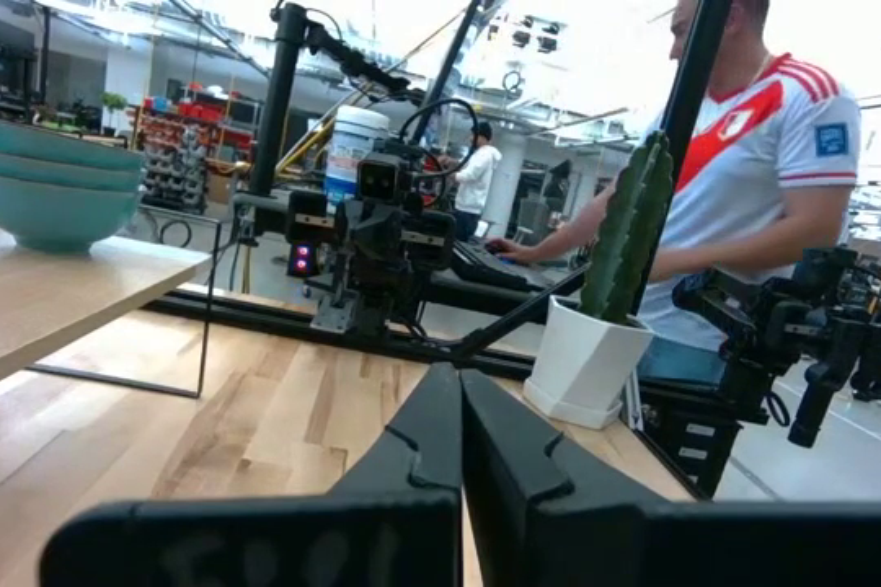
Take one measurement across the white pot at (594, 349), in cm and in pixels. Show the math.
Physical span ≈ 13.1 cm
Opposite edges: (538, 352), (627, 381)
Span in the image = √((627 - 538)² + (381 - 352)²) = 94 px
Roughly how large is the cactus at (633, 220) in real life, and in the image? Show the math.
Physical span ≈ 25.4 cm
Opposite edges: (601, 318), (662, 134)
Span in the image = √((662 - 601)² + (318 - 134)²) = 194 px
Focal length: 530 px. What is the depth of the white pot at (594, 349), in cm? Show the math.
Depth = focal length × physical span / span in the image = 530 × 13.1 / 94 = 73.9 cm
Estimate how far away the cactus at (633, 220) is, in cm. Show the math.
Depth = focal length × physical span / span in the image = 530 × 25.4 / 194 = 69.4 cm
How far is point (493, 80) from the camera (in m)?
4.875
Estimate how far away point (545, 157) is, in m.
4.917
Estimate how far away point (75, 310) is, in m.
0.315
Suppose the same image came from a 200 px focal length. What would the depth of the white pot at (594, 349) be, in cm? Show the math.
Depth = focal length × physical span / span in the image = 200 × 13.1 / 94 = 27.9 cm
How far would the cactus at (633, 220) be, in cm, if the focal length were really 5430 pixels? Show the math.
Depth = focal length × physical span / span in the image = 5430 × 25.4 / 194 = 710.9 cm
